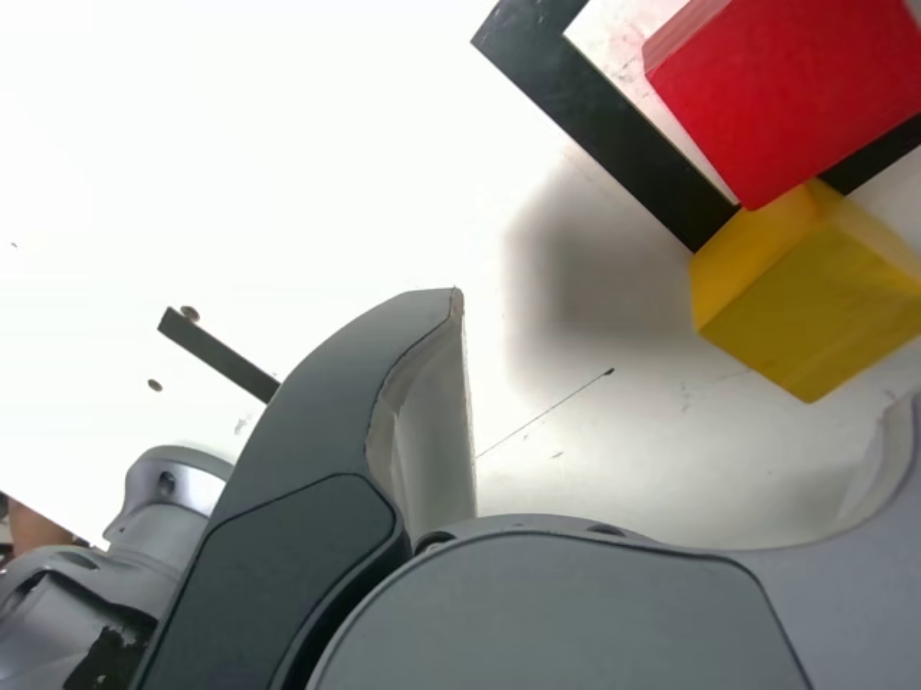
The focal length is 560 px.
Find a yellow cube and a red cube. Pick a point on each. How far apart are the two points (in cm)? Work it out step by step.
Yellow cube: pixel (808, 288), depth ≈ 13.4 cm
Red cube: pixel (779, 85), depth ≈ 11.0 cm
Gap in the image plane ≈ 4.3 cm
Depth gap = 13.4 - 11.0 = 2.4 cm
Total distance = √(gap in the image plane² + depth gap²) = √(4.3² + 2.4²) = 4.9 cm
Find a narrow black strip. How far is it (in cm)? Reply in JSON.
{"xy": [174, 327], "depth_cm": 25.9}
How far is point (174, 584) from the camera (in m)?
0.288
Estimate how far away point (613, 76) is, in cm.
15.3
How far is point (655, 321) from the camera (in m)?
0.195
